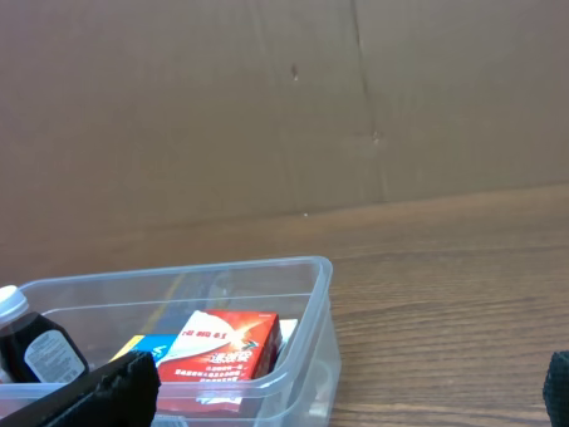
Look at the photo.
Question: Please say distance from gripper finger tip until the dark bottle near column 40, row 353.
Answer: Approximately 37.4 cm.

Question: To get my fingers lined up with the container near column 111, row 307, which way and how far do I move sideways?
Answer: 22.6 cm left.

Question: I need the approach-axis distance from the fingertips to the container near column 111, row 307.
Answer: Approximately 24.6 cm.

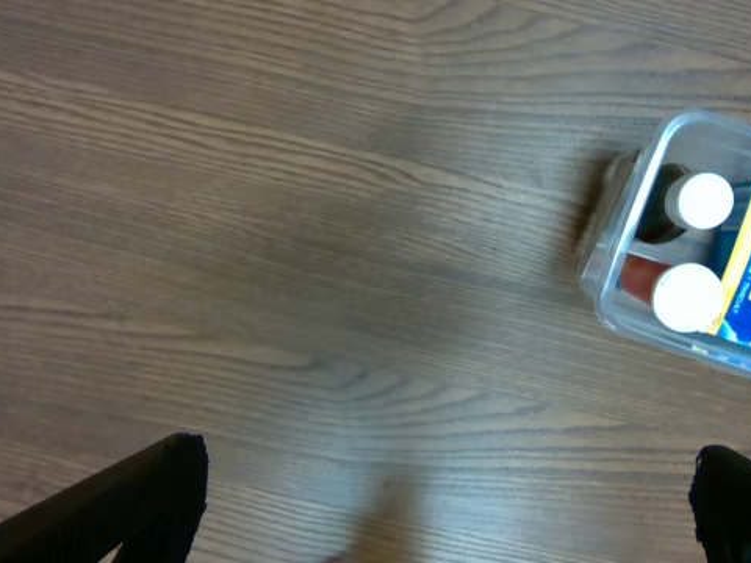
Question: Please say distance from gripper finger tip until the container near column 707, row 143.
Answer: Approximately 28.5 cm.

